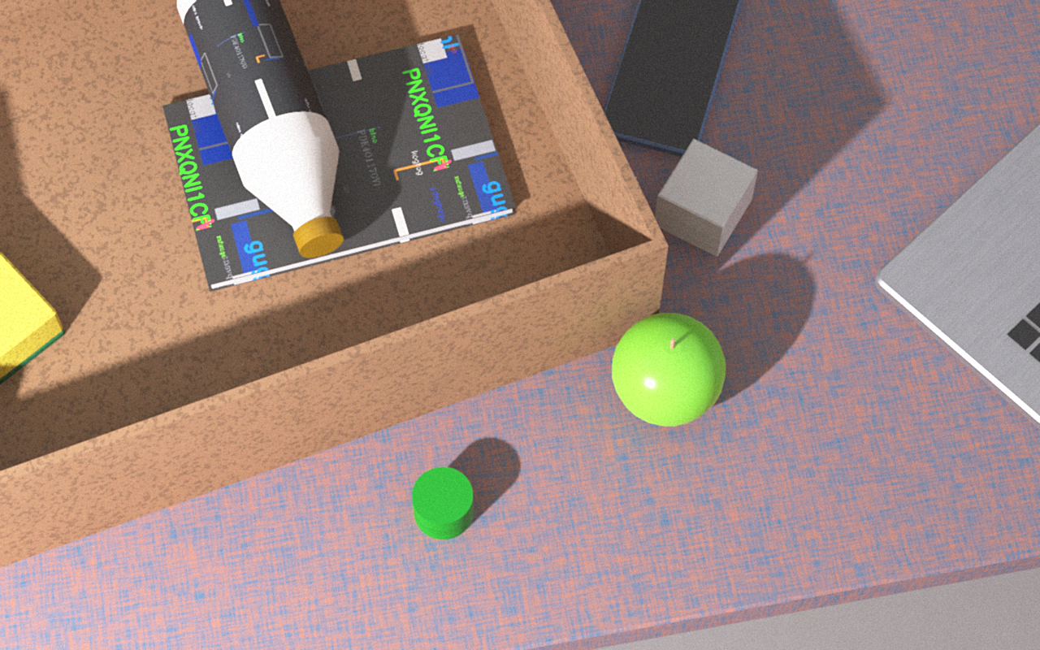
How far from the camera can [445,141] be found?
145.3 cm

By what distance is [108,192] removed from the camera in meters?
1.45

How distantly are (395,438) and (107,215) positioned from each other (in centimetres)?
25.6

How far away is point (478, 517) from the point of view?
1348mm

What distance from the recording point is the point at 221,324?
1.40 m

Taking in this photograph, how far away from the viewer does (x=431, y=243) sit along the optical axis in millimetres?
1430

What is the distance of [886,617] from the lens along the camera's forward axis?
6.738 feet

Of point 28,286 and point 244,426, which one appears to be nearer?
point 244,426

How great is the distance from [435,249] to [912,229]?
323 mm

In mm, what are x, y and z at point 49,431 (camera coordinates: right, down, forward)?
(-303, 69, 1370)

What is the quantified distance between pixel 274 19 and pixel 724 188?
321 millimetres

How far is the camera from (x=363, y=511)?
1.35 m

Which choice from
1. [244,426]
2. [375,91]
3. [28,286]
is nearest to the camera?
[244,426]

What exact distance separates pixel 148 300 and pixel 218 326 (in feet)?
0.17

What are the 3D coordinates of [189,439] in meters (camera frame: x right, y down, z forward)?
(-0.198, 0.068, 1.276)

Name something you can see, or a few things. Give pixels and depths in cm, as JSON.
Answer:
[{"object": "cylinder", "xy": [443, 503], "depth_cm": 132.2}, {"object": "block", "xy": [705, 197], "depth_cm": 140.1}]

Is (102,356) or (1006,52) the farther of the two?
(1006,52)

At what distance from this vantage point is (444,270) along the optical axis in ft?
4.66
